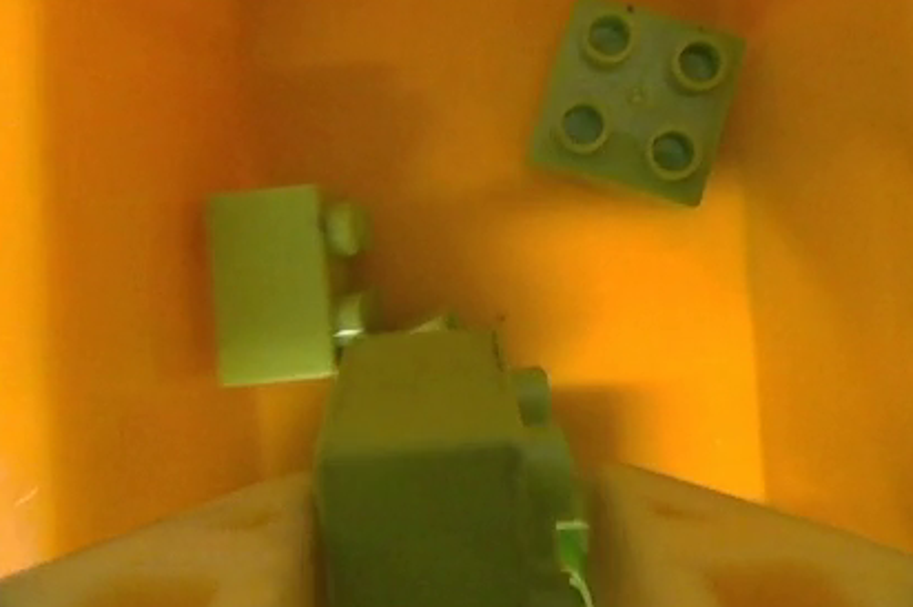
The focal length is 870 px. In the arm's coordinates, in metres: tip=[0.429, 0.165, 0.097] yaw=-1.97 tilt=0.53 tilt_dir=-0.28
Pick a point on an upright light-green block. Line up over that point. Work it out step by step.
Upright light-green block: pixel (446, 512)
Where the gripper would land: (462, 508)
Error right in the image ≈ -0.001 m
Error up in the image ≈ 0.004 m
Image right, in the arm's axes = (cos(yaw), sin(yaw)) = (cos(-1.97), sin(-1.97)) = (-0.389, -0.921)
Image up, in the arm's axes = (-sin(yaw), cos(yaw)) = (0.921, -0.389)
Move = error right × image right + error up × image up = -0.001 × (-0.389, -0.921) + 0.004 × (0.921, -0.389) = (0.004, -0.001) m
Goal = tip + move = (0.429, 0.165) + (0.004, -0.001) = (0.433, 0.164) m
Length of the move = √(0.004² + (-0.001)²) = 0.004 m
Lined up already (within 0.02 m)? 0.004 < 0.02, so yes
